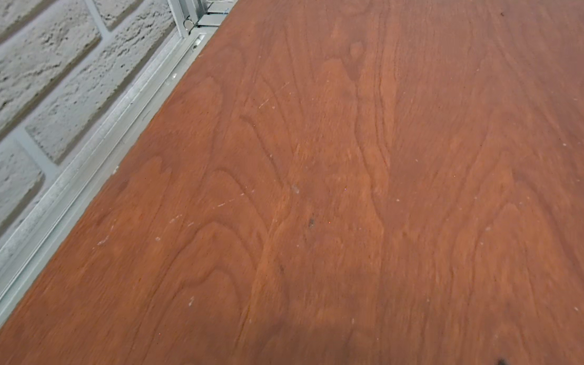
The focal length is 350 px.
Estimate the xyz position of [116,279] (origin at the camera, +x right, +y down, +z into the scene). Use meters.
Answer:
(-0.097, 0.050, 0.206)

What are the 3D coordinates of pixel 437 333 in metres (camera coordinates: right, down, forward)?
(0.068, 0.065, 0.160)

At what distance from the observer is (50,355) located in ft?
0.604

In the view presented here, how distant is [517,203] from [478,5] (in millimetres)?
230

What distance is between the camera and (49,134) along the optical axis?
0.297 meters

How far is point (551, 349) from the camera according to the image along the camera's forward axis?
0.486ft

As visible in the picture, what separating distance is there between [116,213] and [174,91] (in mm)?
119

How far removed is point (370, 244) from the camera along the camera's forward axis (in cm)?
19.3

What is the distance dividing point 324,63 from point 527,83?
0.529 feet

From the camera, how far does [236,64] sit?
1.067 ft

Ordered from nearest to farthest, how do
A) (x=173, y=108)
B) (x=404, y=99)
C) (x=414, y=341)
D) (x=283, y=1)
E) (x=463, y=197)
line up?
(x=414, y=341), (x=463, y=197), (x=404, y=99), (x=173, y=108), (x=283, y=1)

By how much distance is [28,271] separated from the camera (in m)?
0.261

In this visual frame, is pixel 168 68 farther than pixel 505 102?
Yes

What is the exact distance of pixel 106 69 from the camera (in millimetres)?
345

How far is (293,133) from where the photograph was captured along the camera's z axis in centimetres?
25.8

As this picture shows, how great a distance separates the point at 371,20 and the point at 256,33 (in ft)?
0.377

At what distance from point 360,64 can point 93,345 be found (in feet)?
0.849

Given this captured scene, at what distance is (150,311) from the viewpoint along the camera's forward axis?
0.624 feet

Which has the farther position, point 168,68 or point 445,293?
point 168,68

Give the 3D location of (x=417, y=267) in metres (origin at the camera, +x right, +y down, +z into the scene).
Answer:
(0.066, 0.041, 0.181)

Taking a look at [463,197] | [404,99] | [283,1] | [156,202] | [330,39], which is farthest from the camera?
[283,1]

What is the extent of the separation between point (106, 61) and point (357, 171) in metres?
0.265

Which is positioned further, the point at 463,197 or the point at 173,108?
the point at 173,108
